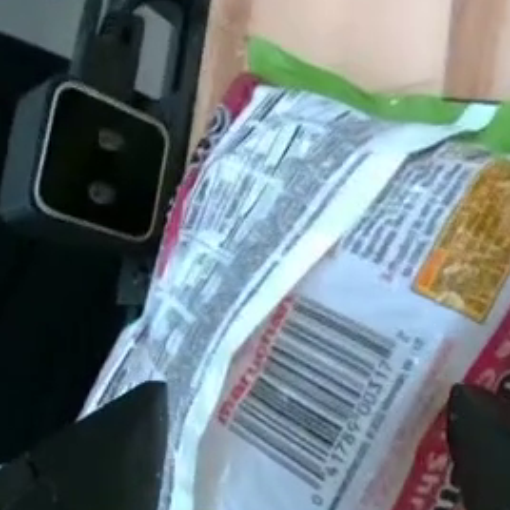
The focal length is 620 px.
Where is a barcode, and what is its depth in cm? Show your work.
Position in the image: (295, 411)
Endpoints: (272, 457), (348, 318)
Span in the image = sqrt((348 - 272)**2 + (457 - 318)**2) = 158 px
Physical span ~ 2.9 cm
Distance from the camera = focal length * physical span / span in the image = 620 * 2.9 / 158 = 11.4 cm
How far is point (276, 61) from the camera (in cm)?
17.4
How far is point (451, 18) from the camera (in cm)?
15.7
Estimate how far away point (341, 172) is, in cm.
12.8
